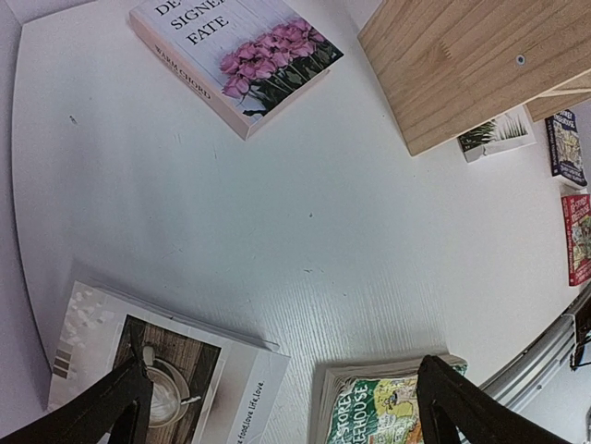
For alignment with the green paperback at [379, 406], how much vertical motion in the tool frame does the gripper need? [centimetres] 24.8 cm down
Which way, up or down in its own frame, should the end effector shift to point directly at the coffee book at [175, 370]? Down
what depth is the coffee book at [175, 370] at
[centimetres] 25.9 cm
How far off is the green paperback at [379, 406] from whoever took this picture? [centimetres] 31.4 cm
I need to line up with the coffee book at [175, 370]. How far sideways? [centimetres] 10.4 cm to the left
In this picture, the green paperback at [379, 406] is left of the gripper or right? Right
